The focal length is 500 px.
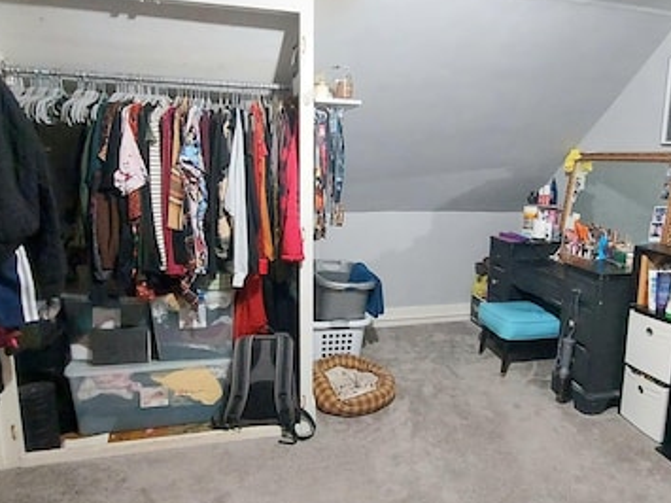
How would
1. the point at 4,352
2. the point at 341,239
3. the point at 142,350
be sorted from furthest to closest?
the point at 341,239 → the point at 142,350 → the point at 4,352

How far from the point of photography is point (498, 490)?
1965 millimetres

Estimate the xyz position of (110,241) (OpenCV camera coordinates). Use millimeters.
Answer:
(-897, -43, 2109)

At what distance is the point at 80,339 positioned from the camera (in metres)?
2.38

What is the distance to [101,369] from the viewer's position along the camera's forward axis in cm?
232

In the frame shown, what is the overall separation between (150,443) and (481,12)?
2547 millimetres

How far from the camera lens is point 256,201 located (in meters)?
2.20

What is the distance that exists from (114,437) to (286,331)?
0.89 meters

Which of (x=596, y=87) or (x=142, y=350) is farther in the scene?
(x=596, y=87)

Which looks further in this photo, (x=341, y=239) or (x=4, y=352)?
(x=341, y=239)

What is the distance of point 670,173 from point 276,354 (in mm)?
2312

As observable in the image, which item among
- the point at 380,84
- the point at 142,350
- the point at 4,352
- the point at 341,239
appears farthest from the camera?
the point at 341,239

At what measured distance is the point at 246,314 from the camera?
2539mm

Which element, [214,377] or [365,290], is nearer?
[214,377]

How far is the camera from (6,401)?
2122 millimetres

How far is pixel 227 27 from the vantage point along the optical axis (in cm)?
229

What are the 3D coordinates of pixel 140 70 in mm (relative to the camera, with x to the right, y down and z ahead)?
(-913, -860, 2471)

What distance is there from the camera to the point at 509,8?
240 centimetres

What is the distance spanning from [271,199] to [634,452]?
6.62ft

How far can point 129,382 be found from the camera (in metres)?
2.33

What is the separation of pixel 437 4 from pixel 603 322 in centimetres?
181

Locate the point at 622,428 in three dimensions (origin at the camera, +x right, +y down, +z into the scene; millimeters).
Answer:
(1446, 887, 2387)

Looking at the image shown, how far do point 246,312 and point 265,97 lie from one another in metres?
1.08
